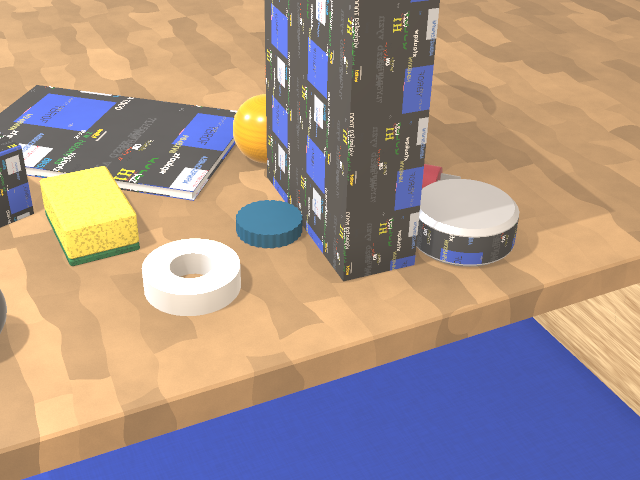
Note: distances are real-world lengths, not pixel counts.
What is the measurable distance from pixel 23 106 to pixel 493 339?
3.660 ft

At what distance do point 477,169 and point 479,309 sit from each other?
0.683ft

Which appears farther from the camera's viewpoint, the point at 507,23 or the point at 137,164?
the point at 507,23

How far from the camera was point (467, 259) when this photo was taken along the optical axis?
679 millimetres

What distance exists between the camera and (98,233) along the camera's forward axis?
2.206ft

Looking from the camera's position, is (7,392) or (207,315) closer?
(7,392)

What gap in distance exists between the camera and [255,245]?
70.5 centimetres

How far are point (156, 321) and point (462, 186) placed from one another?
27.2cm

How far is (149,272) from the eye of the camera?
64.1 cm

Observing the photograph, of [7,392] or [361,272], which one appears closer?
[7,392]

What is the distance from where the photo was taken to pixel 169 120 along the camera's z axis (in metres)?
0.870

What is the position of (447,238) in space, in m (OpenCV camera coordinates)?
(0.097, -0.001, 0.673)

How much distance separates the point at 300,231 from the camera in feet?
2.349

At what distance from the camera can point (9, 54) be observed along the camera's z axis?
1028 mm

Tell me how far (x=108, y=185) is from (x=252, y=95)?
0.908 feet

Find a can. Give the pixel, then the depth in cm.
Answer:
[466,222], 67.6 cm

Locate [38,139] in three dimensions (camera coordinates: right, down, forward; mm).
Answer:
(-265, -95, 831)

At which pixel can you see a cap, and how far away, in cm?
(269, 224), 70.9 cm

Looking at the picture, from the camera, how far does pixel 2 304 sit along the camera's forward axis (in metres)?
0.582
